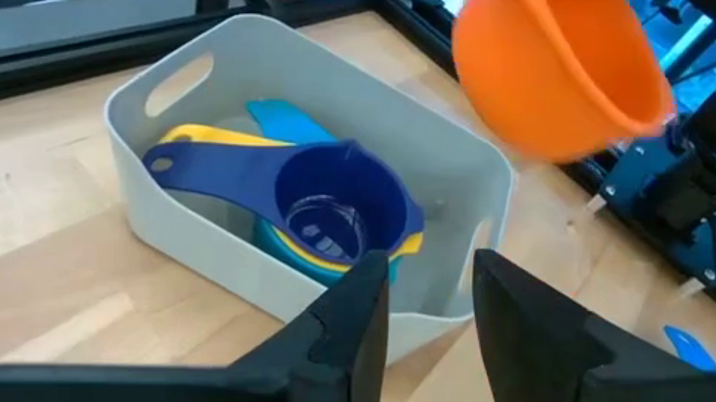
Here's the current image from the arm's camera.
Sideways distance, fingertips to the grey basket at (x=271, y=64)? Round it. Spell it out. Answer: left by eight centimetres
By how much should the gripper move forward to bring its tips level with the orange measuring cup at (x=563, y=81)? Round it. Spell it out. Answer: four centimetres
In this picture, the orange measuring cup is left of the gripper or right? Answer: right
